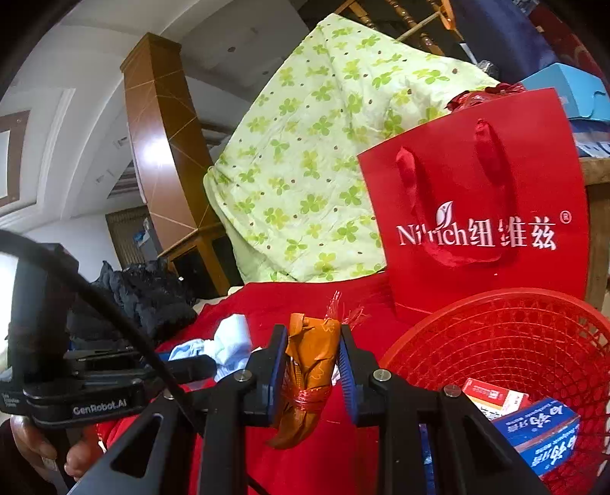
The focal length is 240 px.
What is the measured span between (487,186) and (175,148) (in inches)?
57.21

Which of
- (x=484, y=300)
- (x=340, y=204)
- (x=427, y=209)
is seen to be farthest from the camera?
(x=340, y=204)

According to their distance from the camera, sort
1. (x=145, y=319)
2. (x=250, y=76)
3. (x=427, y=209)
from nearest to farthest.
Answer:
(x=427, y=209) → (x=145, y=319) → (x=250, y=76)

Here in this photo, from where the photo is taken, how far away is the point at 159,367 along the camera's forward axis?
5.0 cm

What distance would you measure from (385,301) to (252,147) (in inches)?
41.90

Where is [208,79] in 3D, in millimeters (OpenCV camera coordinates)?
(-1196, -2134, 2188)

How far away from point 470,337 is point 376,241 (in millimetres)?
762

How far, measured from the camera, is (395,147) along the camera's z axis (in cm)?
30.9

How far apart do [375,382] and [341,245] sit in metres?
0.936

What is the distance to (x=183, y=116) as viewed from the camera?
126.2 cm

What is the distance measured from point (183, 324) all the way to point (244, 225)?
1.880 feet

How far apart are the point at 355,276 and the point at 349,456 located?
72.7 cm

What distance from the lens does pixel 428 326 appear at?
0.624 ft

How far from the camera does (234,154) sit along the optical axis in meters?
1.244

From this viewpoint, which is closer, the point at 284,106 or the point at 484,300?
the point at 484,300

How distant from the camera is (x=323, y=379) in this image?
0.320 feet

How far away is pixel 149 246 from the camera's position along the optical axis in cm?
357.9

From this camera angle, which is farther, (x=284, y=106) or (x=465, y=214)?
(x=284, y=106)

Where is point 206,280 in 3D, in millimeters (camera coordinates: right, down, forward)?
(-551, 180, 1228)

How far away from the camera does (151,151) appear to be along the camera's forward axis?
1.151 metres

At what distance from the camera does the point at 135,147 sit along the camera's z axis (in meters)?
1.185

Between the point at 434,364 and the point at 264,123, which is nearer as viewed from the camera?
the point at 434,364

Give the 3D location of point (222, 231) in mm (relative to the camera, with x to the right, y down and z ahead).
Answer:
(-488, -102, 1336)
